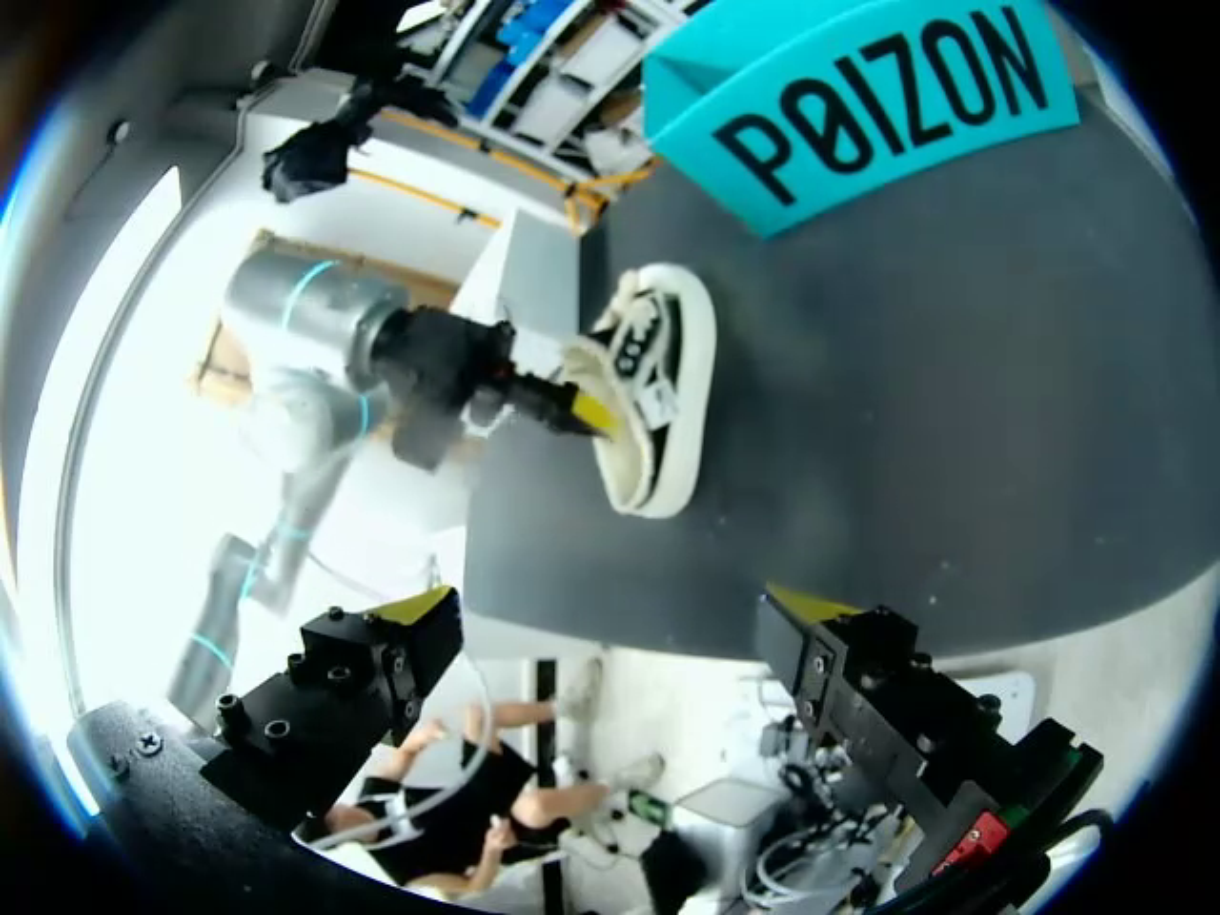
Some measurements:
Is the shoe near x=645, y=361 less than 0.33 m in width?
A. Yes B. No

A

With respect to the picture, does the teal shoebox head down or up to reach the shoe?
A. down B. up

A

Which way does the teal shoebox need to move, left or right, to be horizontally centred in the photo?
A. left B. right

A

